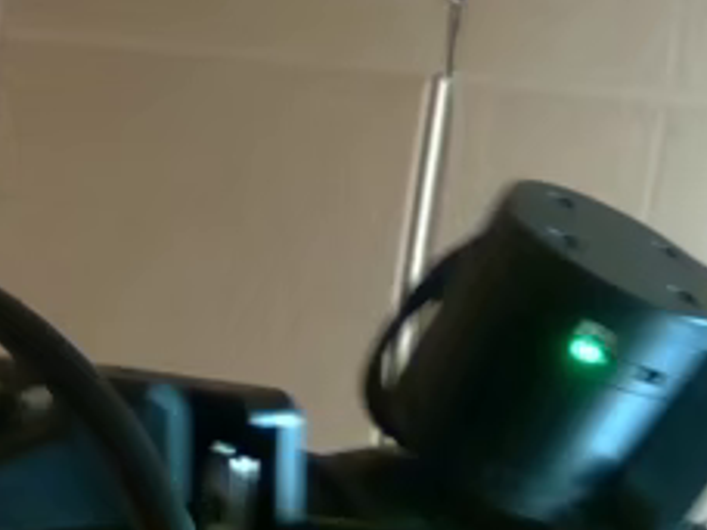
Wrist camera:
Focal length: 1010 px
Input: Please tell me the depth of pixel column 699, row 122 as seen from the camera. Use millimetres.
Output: 940
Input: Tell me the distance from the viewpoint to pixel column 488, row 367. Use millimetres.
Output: 225
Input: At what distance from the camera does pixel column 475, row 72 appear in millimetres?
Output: 958
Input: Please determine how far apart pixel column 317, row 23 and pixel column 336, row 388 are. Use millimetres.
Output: 346
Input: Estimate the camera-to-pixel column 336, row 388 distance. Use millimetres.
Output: 954
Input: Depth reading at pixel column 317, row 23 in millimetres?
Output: 972
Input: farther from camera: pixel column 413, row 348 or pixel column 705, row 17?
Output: pixel column 705, row 17
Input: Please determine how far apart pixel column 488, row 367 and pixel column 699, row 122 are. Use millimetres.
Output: 779
